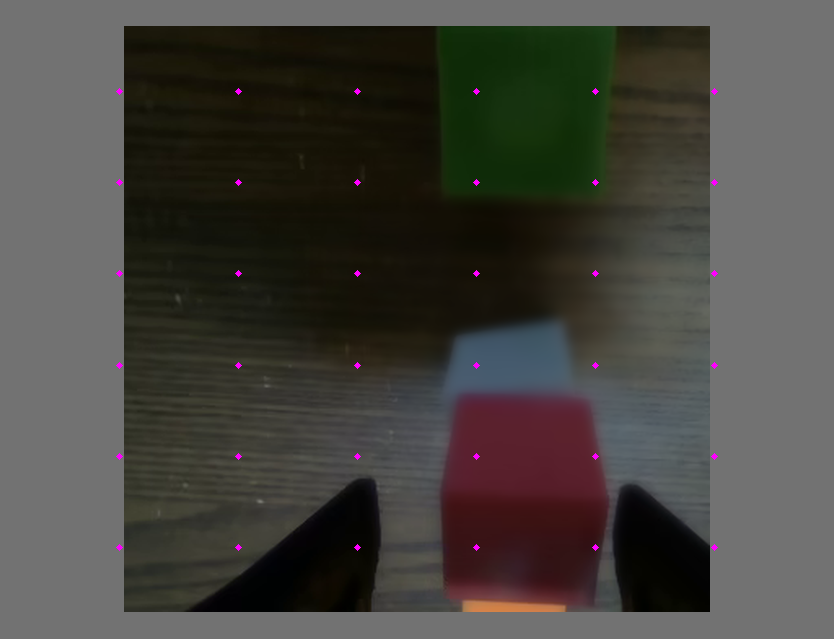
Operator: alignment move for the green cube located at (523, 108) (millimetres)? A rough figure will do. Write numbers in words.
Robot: four millimetres right; sixty-eight millimetres up
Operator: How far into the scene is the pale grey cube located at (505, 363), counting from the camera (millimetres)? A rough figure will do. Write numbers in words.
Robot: one hundred twelve millimetres
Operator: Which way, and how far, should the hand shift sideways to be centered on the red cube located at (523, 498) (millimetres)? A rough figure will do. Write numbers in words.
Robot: six millimetres right
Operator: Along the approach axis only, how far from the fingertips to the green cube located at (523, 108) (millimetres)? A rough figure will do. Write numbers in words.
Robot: fourteen millimetres
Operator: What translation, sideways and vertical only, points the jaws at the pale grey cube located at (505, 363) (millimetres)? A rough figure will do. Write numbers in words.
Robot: one millimetre right; seventeen millimetres up
